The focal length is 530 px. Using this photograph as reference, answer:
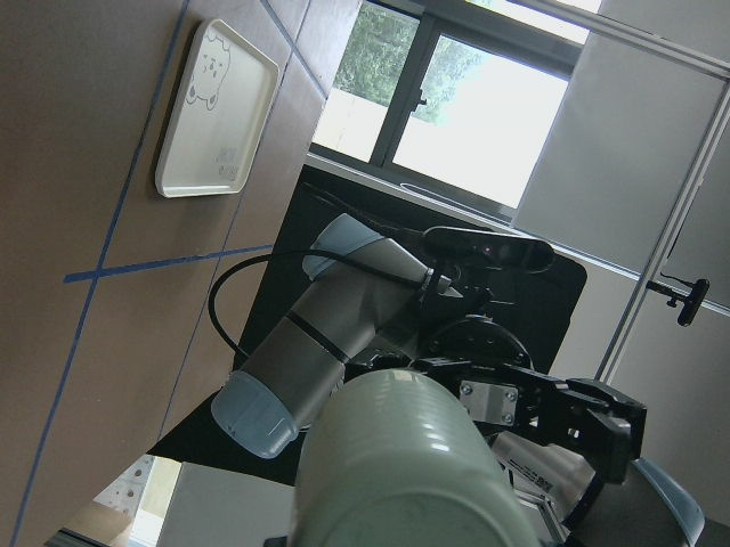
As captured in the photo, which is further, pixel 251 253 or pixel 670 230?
pixel 670 230

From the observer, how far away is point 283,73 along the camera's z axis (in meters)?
0.946

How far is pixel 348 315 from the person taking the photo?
0.471 m

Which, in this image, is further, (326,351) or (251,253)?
(251,253)

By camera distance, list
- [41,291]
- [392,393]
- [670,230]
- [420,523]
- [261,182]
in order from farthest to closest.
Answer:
[670,230] → [261,182] → [41,291] → [392,393] → [420,523]

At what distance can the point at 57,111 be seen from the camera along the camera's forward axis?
0.434 m

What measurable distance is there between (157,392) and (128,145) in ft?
1.716

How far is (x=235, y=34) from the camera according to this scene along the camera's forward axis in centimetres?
68.1

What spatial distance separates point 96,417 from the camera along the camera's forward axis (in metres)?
0.729

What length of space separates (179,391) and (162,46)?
711mm

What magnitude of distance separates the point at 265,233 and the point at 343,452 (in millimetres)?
1142

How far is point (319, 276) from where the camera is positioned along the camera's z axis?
496 mm

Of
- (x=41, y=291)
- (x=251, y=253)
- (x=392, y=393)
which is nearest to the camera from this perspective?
(x=392, y=393)

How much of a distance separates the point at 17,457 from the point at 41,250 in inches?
9.87

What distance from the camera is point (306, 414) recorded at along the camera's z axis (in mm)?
465

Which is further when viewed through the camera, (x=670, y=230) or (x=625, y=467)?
(x=670, y=230)

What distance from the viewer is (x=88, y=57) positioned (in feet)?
1.464

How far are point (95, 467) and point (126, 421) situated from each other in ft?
0.256

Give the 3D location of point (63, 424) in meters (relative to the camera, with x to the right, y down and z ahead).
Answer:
(-0.367, 0.180, 0.643)

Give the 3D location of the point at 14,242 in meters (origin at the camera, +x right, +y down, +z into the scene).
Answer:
(-0.294, -0.029, 0.443)

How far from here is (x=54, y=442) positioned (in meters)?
0.638

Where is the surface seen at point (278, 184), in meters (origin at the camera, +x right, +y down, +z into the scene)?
(-0.195, -0.209, 1.197)

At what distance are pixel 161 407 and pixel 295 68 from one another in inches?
26.89
